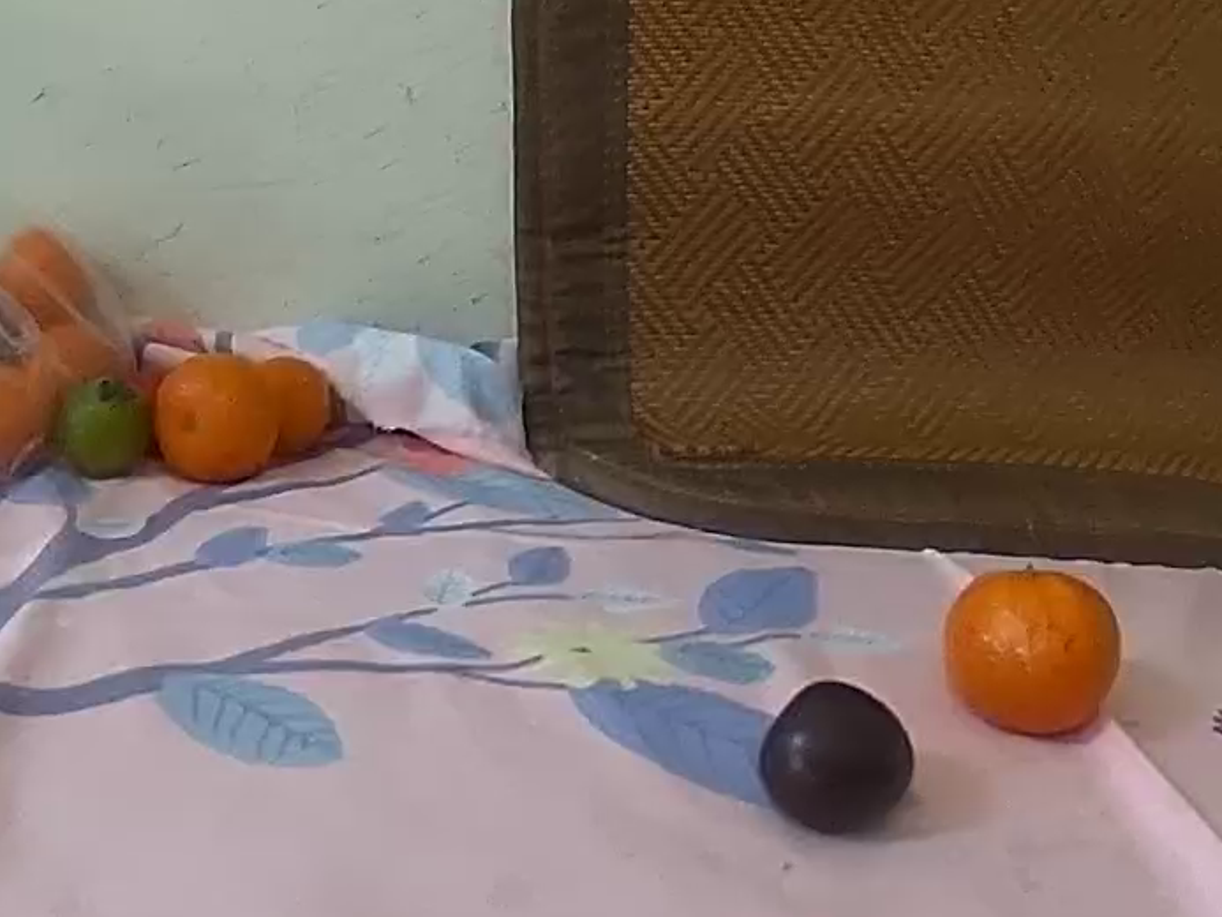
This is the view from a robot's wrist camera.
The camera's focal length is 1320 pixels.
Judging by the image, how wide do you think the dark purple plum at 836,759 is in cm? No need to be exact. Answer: It measures about 3 cm.
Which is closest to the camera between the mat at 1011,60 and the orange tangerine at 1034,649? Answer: It looks like the orange tangerine is nearer.
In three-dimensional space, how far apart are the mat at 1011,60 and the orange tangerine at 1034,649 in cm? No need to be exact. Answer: About 24 cm.
